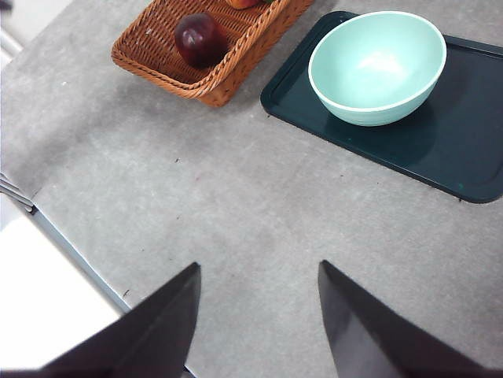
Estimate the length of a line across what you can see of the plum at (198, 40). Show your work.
Physical size ≈ 6.1 cm
Edges: (179, 52), (221, 28)
Size in the image = √((221 - 179)² + (52 - 28)²) = 48 px
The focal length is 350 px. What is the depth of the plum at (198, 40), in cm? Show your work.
Distance = focal length × physical size / size in the image = 350 × 6.1 / 48 = 44.5 cm
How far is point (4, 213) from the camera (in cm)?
48.0
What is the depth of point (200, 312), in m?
0.330
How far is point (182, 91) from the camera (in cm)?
38.5
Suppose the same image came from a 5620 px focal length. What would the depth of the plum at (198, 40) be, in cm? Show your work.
Distance = focal length × physical size / size in the image = 5620 × 6.1 / 48 = 714.2 cm
